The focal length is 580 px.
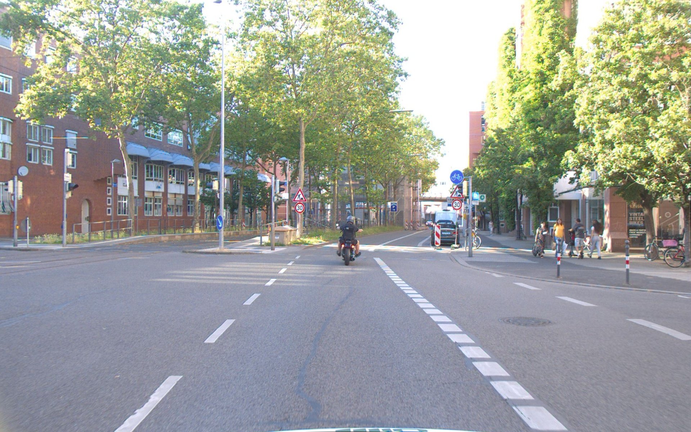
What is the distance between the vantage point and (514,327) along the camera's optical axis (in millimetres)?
7934

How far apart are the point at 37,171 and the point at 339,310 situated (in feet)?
159

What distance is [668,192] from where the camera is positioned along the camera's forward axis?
21.2 m

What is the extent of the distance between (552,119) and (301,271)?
55.5ft

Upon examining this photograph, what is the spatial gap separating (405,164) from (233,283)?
6738cm

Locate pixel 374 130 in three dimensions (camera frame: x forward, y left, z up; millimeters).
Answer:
(55495, -2233, 7431)

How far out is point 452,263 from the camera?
20953mm

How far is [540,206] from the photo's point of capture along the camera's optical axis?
3339 cm

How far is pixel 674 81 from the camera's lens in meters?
20.7

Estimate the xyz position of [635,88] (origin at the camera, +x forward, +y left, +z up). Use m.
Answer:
(22.84, -11.15, 4.66)

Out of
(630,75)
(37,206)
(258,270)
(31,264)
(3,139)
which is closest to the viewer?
(258,270)

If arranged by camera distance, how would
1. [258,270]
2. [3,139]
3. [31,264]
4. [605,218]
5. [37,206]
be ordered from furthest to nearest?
[37,206] > [3,139] > [605,218] > [31,264] > [258,270]

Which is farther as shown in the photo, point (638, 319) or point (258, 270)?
point (258, 270)

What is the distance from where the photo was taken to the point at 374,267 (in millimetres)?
18044

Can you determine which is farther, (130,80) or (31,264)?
(130,80)

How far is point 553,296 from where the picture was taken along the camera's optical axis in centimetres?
1153

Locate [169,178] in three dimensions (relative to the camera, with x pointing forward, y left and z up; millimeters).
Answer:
(72567, 22697, 4089)

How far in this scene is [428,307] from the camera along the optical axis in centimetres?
959

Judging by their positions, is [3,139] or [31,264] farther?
[3,139]

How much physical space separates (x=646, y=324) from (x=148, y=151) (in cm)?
6567

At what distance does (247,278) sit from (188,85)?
24296 mm

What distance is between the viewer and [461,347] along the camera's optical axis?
6.66 m

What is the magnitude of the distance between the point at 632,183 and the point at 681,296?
14.1 meters
